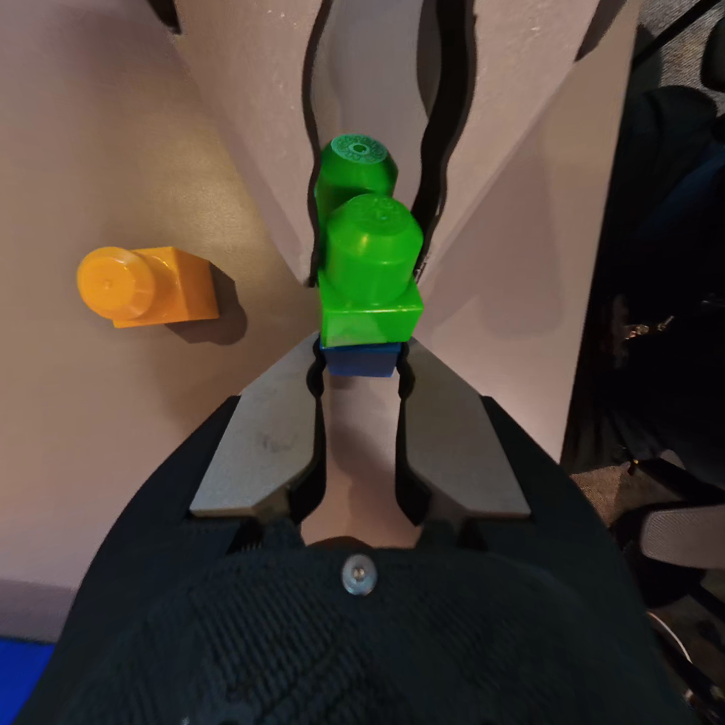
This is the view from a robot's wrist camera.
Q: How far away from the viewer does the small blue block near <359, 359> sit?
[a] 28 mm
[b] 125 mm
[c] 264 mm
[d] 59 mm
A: b
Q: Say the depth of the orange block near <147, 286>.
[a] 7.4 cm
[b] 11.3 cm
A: b
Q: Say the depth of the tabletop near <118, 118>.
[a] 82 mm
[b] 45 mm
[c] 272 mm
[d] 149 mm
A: d
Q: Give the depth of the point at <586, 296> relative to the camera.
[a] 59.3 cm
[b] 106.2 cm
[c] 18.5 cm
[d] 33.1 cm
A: c
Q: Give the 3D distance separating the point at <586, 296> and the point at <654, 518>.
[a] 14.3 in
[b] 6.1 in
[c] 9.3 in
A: a
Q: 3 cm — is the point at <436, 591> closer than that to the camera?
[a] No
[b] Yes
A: a
